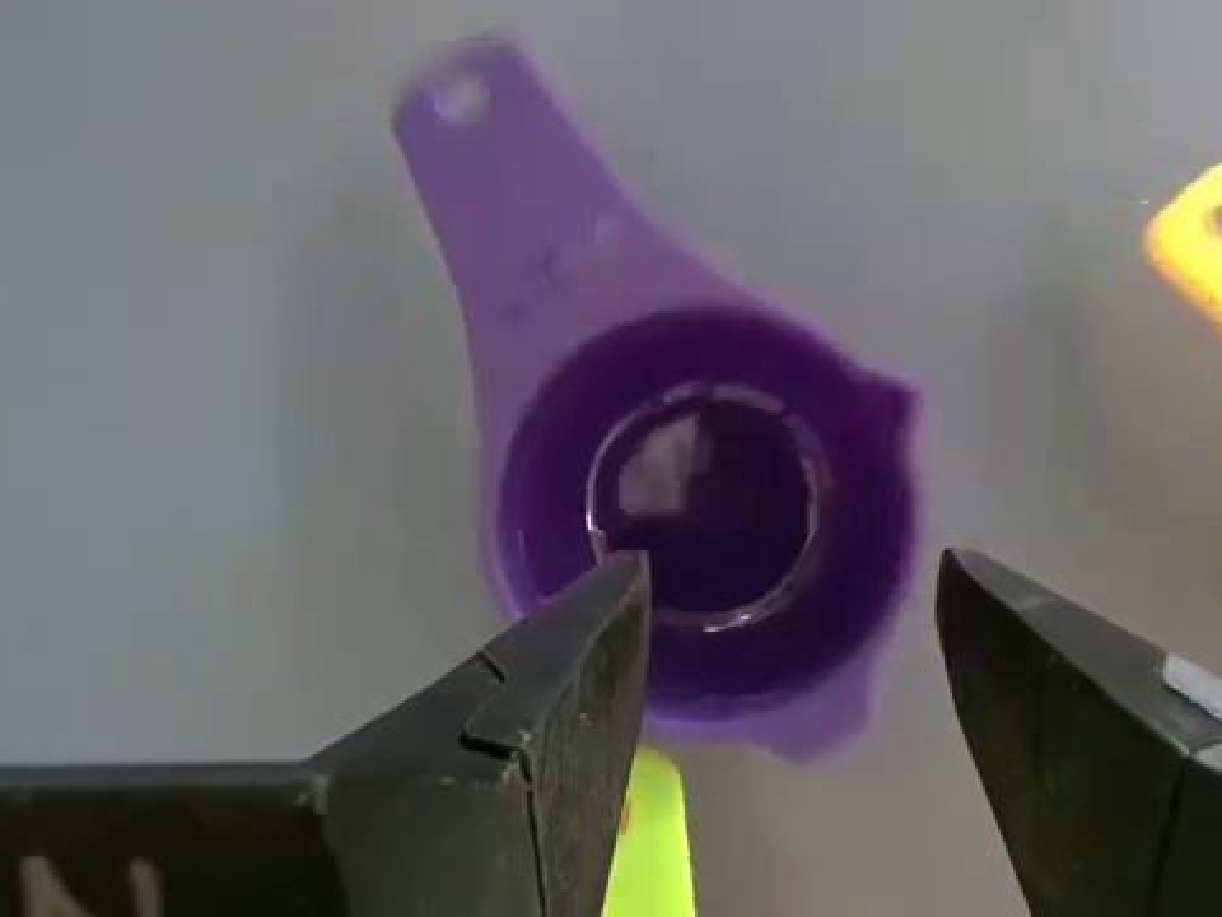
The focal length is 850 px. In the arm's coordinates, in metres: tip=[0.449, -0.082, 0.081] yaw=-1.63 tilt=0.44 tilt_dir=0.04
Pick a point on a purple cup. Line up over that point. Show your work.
Purple cup: pixel (701, 510)
Spot straight below the gripper: (807, 582)
Offset right in the image ≈ -0.021 m
Offset up in the image ≈ 0.014 m
Image right, in the arm's axes = (cos(yaw), sin(yaw)) = (cos(-1.63), sin(-1.63)) = (-0.059, -0.998)
Image up, in the arm's axes = (-sin(yaw), cos(yaw)) = (0.998, -0.059)
Move = offset right * image right + offset up * image up = -0.021 * (-0.059, -0.998) + 0.014 * (0.998, -0.059) = (0.015, 0.020) m
Target = tip + move = (0.449, -0.082) + (0.015, 0.020) = (0.464, -0.062) m
Distance to move = sqrt(0.015^2 + 0.020^2) = 0.025 m
Already lined up (within 0.02 m)? 0.025 >= 0.02, so no
